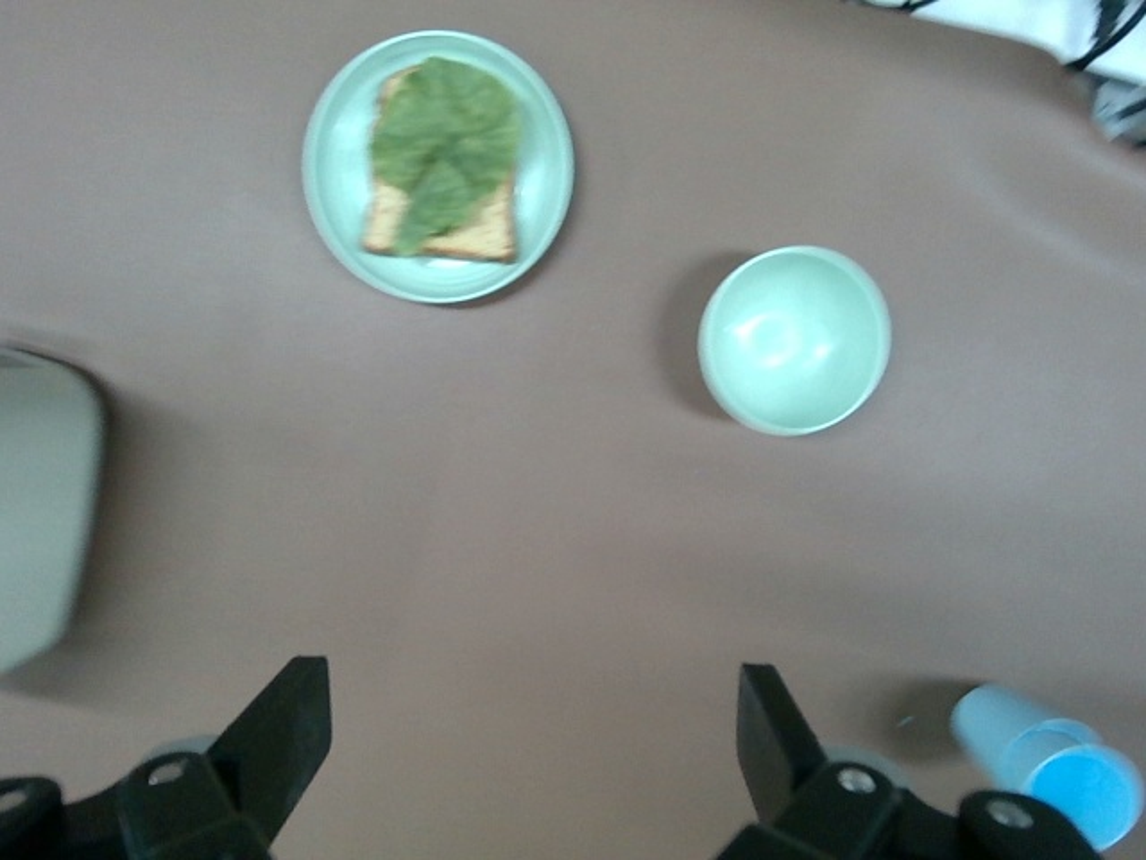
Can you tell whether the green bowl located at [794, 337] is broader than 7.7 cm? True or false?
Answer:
true
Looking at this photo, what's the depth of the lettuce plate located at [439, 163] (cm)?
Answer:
50.4 cm
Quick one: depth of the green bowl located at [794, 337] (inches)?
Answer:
21.5 in
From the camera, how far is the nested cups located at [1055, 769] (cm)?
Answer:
48.9 cm
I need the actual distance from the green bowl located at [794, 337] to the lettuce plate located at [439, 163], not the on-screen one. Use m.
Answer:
0.300 m
